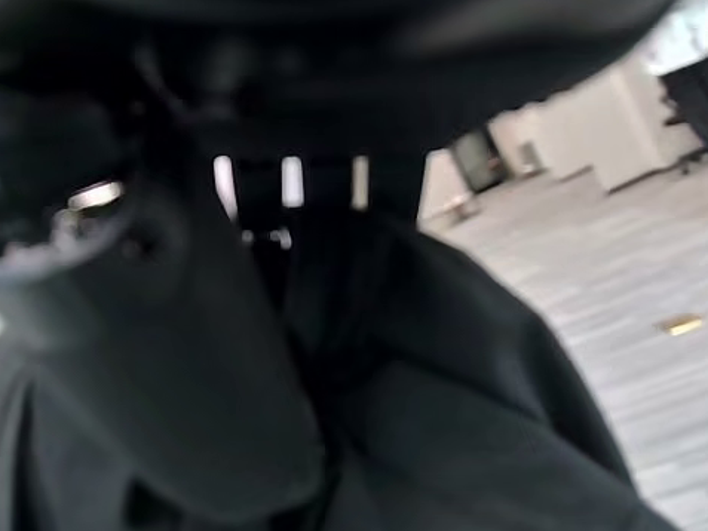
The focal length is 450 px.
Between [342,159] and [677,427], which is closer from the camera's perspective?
[342,159]

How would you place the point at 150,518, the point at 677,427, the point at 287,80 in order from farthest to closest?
the point at 677,427
the point at 150,518
the point at 287,80

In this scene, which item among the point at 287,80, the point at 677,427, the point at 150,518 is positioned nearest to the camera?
the point at 287,80

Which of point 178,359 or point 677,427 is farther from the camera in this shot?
point 677,427

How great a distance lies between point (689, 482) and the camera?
0.92m

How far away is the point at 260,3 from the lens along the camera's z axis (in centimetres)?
5.1

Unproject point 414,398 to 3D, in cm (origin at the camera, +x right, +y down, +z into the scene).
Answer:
(1.2, 2.7, 9.2)

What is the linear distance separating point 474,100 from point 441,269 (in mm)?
42

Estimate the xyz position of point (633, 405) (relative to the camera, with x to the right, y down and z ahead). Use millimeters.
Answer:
(700, 354, 1197)

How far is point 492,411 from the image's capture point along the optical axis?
92mm

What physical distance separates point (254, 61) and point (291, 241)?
0.05 m

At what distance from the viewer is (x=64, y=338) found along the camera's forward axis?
0.06 meters

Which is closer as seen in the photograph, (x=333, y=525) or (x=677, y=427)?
(x=333, y=525)

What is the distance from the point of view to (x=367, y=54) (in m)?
0.06

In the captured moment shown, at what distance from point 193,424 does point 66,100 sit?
53 millimetres

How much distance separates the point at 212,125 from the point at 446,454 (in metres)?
0.07

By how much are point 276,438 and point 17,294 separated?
1.89 inches

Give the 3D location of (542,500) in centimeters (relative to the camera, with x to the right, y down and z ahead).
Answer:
(3.5, 4.4, 8.7)

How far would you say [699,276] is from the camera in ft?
5.13

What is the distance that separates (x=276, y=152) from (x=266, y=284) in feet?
0.12

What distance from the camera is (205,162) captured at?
2.68 inches

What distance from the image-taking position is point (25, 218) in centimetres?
6.0

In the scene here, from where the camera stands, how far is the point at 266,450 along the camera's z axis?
3.19 inches
